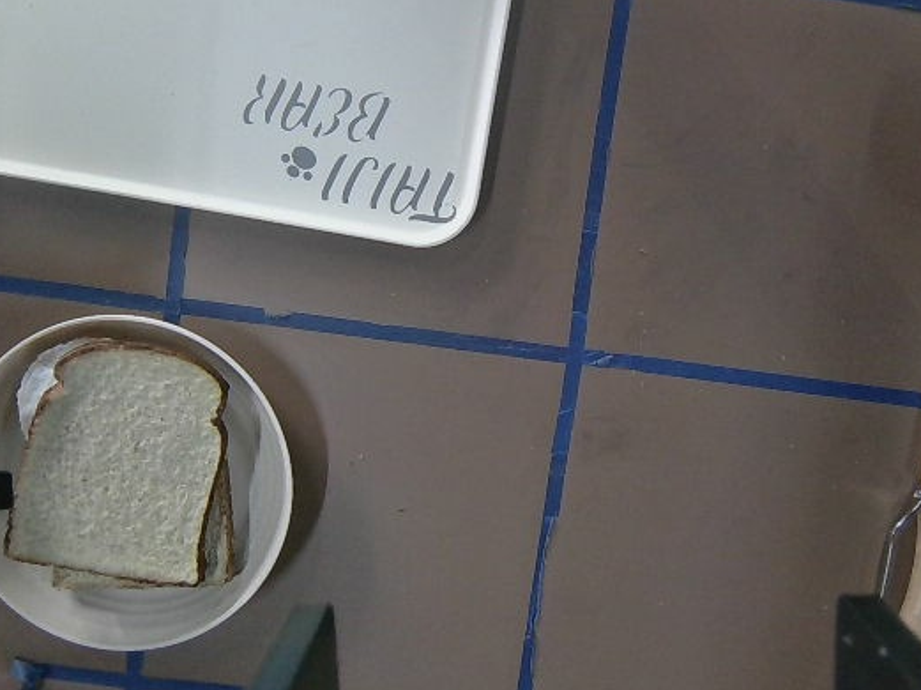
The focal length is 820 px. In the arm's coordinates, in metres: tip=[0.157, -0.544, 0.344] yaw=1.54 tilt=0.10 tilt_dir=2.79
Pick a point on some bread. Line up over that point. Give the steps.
Bread: pixel (117, 489)
Spot straight below the gripper: (524, 408)
Offset right in the picture ≈ -0.232 m
Offset up in the picture ≈ -0.036 m
Picture right, in the arm's axes = (cos(yaw), sin(yaw)) = (cos(1.54), sin(1.54)) = (0.031, 1.000)
Picture up, in the arm's axes = (-sin(yaw), cos(yaw)) = (-1.000, 0.031)
Move = offset right × picture right + offset up × picture up = -0.232 × (0.031, 1.000) + (-0.036) × (-1.000, 0.031) = (0.029, -0.233) m
New position = tip + move = (0.157, -0.544) + (0.029, -0.233) = (0.186, -0.777) m
Distance to move = √(0.029² + (-0.233)²) = 0.235 m
Already lined up (within 0.02 m)? 0.235 ≥ 0.02, so no
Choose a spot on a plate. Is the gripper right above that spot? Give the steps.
Plate: pixel (168, 614)
Spot straight below the gripper: (524, 408)
Offset right in the picture ≈ -0.217 m
Offset up in the picture ≈ -0.120 m
Picture right, in the arm's axes = (cos(yaw), sin(yaw)) = (cos(1.54), sin(1.54)) = (0.031, 1.000)
Picture up, in the arm's axes = (-sin(yaw), cos(yaw)) = (-1.000, 0.031)
Move = offset right × picture right + offset up × picture up = -0.217 × (0.031, 1.000) + (-0.120) × (-1.000, 0.031) = (0.113, -0.221) m
New position = tip + move = (0.157, -0.544) + (0.113, -0.221) = (0.270, -0.765) m
Distance to move = √(0.113² + (-0.221)²) = 0.248 m
Lined up (within 0.02 m)? 0.248 ≥ 0.02, so no
